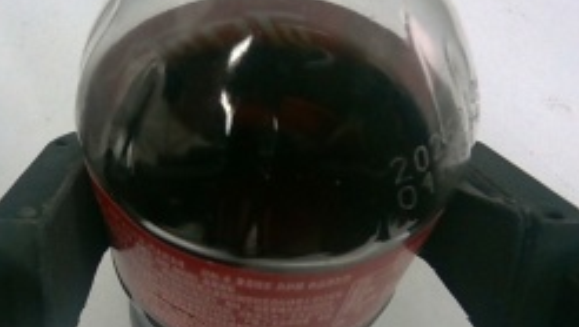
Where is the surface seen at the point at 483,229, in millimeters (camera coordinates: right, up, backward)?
(31, -11, -91)

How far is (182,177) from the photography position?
7.3cm

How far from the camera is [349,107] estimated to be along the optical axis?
7.3 centimetres

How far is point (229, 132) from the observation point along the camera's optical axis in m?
0.071

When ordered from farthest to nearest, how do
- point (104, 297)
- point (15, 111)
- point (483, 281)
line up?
point (15, 111), point (104, 297), point (483, 281)

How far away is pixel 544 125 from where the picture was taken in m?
0.243

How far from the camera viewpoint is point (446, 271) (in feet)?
0.332

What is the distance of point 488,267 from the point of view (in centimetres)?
9.1

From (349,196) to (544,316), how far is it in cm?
3.7

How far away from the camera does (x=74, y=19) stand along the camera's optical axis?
24.5 cm

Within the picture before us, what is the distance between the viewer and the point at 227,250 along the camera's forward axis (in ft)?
0.242

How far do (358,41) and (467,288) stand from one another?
0.050 m

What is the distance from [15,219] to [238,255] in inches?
1.27

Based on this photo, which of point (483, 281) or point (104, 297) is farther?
point (104, 297)

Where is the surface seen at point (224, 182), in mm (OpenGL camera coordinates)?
(-9, -3, -72)

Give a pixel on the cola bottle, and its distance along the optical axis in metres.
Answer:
[274,158], 0.072 metres

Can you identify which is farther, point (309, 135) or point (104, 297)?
point (104, 297)
